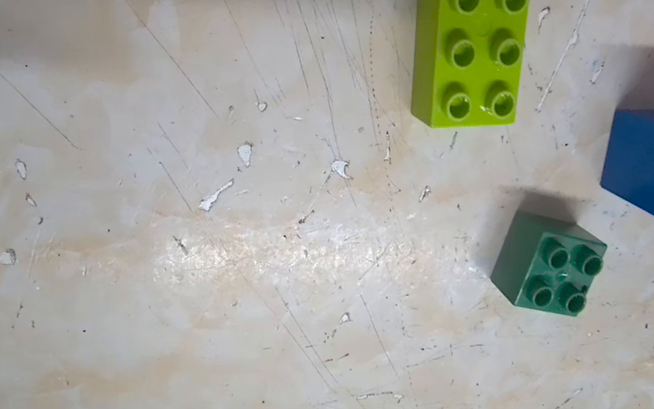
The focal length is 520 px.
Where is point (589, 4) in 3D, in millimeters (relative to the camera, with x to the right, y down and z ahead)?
(99, -71, 193)

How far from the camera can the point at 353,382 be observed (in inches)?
9.10

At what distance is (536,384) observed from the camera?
256 mm

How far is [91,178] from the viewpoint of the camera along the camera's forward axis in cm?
17.5

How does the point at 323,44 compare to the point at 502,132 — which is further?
the point at 502,132

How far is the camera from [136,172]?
0.178 m

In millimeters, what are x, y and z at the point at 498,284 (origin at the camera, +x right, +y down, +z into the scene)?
(72, 31, 222)

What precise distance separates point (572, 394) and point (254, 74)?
0.214 metres

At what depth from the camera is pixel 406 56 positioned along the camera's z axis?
18.4 centimetres

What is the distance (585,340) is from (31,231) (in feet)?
0.798

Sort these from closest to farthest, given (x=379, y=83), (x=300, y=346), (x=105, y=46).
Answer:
1. (x=105, y=46)
2. (x=379, y=83)
3. (x=300, y=346)

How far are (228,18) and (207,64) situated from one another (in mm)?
16

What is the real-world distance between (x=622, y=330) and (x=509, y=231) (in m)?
0.087

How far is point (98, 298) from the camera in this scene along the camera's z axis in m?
0.192

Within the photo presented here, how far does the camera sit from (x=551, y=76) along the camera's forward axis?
200mm

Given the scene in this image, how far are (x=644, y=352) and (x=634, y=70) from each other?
13.6 centimetres

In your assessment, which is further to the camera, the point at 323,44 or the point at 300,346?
the point at 300,346

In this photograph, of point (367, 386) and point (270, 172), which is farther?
point (367, 386)

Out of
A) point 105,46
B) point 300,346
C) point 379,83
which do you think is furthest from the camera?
point 300,346

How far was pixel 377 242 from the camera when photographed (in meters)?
0.209

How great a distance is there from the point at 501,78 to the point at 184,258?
12.8 centimetres

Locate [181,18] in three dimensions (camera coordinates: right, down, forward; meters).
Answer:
(-0.047, -0.057, 0.163)

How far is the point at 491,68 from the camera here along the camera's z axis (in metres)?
0.172
